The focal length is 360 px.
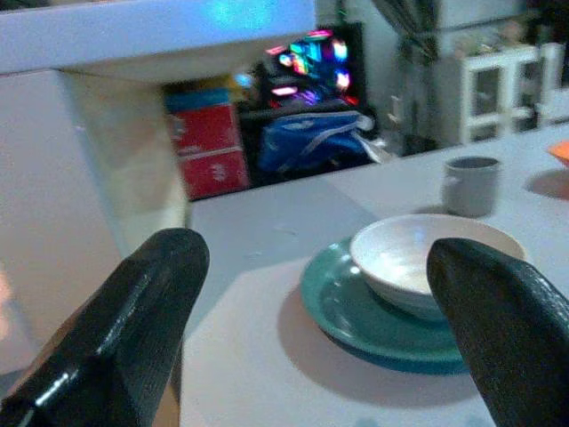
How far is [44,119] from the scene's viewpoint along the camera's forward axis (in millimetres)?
241

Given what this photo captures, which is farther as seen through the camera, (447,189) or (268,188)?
(268,188)

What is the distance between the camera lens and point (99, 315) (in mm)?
62

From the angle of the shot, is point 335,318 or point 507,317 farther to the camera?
point 335,318

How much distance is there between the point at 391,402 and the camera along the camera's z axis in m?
0.275

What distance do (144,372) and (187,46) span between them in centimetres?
26.4

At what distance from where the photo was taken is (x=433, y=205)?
23.85 inches

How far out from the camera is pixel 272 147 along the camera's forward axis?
3.270 feet

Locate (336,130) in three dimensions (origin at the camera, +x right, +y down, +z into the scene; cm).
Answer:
(12.9, -22.7, 97.4)

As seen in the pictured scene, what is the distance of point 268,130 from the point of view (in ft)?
3.238

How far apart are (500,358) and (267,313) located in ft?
1.130

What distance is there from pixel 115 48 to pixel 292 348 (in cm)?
29.1

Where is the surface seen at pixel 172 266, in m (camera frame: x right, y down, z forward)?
(-0.025, 0.011, 0.079)

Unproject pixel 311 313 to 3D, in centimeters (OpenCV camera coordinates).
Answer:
(2.1, 9.2, 33.7)

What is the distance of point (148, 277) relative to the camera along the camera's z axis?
0.231 ft

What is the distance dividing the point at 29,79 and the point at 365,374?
0.329 meters

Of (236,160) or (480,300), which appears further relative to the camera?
(236,160)

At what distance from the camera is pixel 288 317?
388 mm

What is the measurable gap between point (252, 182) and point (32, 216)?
0.707 metres

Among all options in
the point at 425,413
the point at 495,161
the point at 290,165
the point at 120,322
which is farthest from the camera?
the point at 290,165

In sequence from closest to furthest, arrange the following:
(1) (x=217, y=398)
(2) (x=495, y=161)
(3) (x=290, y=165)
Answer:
1. (1) (x=217, y=398)
2. (2) (x=495, y=161)
3. (3) (x=290, y=165)

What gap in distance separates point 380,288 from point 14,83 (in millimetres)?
308

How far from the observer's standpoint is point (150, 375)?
0.070 meters
